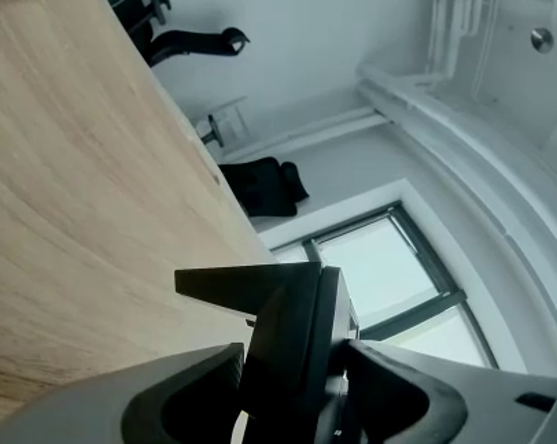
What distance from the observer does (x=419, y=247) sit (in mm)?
1400

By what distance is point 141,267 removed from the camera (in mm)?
147

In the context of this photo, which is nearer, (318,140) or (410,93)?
(410,93)

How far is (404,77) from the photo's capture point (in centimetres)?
144.7

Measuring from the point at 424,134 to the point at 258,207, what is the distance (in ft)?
4.412

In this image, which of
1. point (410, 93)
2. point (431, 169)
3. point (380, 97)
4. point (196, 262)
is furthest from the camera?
point (380, 97)

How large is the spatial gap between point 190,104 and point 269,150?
82.2 centimetres

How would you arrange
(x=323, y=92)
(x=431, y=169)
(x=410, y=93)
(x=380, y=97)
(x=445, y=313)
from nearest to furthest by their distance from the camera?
(x=445, y=313) → (x=410, y=93) → (x=431, y=169) → (x=380, y=97) → (x=323, y=92)

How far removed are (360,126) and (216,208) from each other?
1805 millimetres

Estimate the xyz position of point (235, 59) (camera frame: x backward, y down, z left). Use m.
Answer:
(-1.493, -1.347, 0.365)

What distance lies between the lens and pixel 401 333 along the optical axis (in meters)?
1.160

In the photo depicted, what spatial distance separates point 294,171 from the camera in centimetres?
162.6

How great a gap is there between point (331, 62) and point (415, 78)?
763 mm

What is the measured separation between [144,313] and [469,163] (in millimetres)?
1644

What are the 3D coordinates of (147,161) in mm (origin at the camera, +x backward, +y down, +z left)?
(-206, -68, 143)

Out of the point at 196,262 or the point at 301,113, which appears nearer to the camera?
the point at 196,262

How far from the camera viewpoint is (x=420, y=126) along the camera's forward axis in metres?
1.342

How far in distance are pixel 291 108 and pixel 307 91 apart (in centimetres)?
23.4

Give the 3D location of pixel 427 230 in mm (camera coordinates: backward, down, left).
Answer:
(-1396, 50, -1153)

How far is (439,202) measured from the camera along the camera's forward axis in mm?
1276

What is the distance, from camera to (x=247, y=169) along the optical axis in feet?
4.852

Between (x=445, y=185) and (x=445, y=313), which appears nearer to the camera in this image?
(x=445, y=313)

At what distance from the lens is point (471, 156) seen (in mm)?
1031
